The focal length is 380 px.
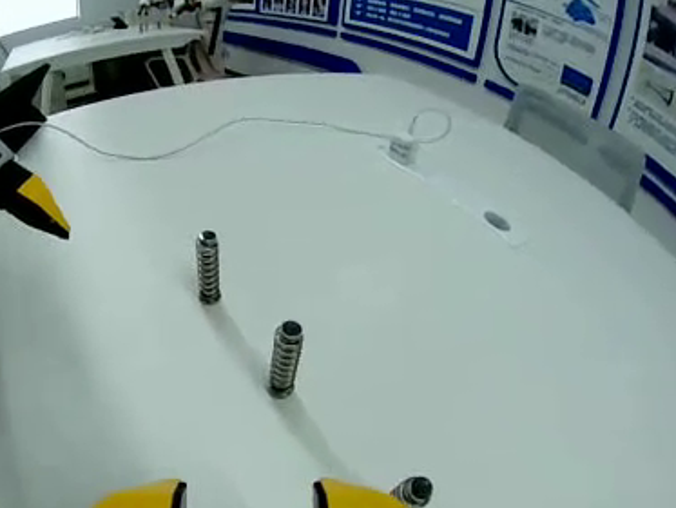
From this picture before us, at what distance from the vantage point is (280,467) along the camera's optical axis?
18.7 cm

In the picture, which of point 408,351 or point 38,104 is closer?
point 408,351

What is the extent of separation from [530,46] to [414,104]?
1398 mm

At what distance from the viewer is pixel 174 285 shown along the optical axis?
10.94 inches

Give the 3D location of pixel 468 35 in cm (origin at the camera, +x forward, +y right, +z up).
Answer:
(190.8, 83.0, 128.0)

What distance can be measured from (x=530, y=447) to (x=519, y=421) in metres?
0.022

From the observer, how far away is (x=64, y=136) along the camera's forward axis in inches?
19.20

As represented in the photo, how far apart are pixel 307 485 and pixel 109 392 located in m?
0.134

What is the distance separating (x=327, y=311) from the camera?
291 mm

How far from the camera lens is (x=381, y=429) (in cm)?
22.0

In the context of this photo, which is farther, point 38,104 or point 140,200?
point 38,104

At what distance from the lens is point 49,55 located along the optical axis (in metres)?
1.390

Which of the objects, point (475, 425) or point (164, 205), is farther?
point (164, 205)

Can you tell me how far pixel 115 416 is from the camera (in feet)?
0.603

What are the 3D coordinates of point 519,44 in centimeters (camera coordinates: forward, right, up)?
(170.9, 105.0, 114.9)

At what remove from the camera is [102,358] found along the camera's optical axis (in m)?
0.212

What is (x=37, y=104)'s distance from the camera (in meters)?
1.408

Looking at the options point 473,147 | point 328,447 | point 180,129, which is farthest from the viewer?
point 473,147

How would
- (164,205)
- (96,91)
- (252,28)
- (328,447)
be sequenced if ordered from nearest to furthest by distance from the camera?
(328,447), (164,205), (96,91), (252,28)

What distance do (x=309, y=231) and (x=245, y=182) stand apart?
4.41 inches

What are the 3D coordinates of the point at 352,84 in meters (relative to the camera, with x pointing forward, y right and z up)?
(0.940, 0.056, 0.443)

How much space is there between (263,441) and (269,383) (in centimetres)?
4.0

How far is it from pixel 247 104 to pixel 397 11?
2.110 m
